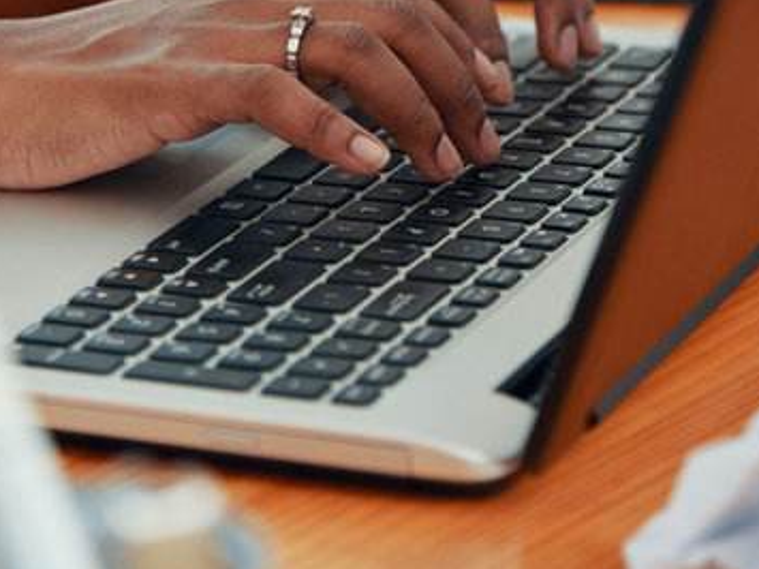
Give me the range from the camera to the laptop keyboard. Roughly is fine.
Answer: approximately 652 mm
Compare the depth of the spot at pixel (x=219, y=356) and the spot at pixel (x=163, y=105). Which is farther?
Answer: the spot at pixel (x=163, y=105)
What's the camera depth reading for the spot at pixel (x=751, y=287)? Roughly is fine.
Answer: approximately 652 mm
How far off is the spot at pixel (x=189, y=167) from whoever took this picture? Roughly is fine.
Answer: approximately 730 mm
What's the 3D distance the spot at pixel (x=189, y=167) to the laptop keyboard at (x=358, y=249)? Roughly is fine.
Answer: approximately 93 mm
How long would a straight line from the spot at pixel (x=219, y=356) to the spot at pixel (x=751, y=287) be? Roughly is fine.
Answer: approximately 154 mm
